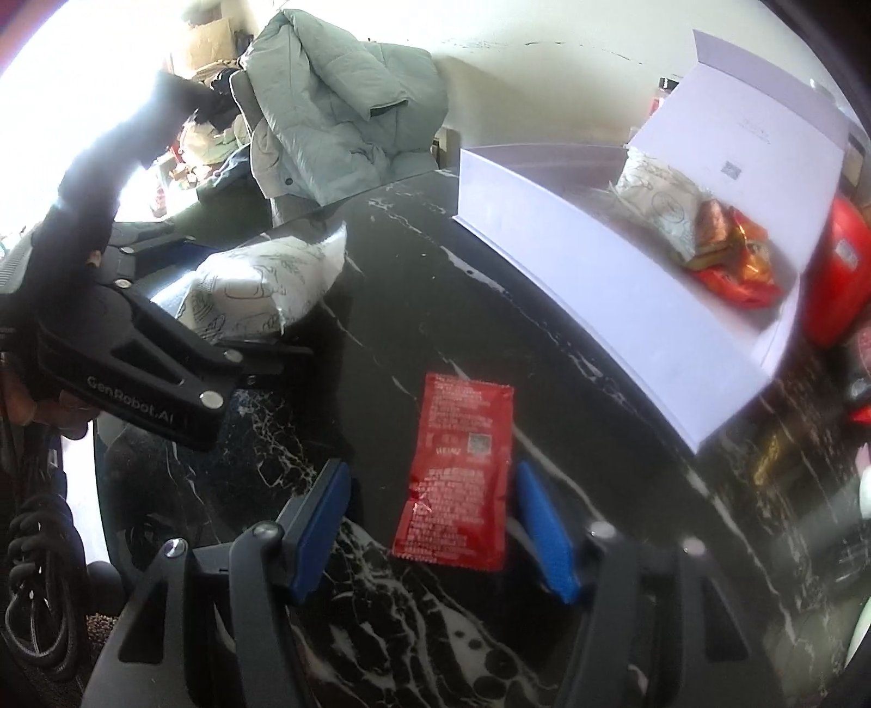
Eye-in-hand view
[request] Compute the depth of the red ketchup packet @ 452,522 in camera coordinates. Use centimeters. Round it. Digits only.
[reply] 11
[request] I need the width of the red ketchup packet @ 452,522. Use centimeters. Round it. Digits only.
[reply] 4
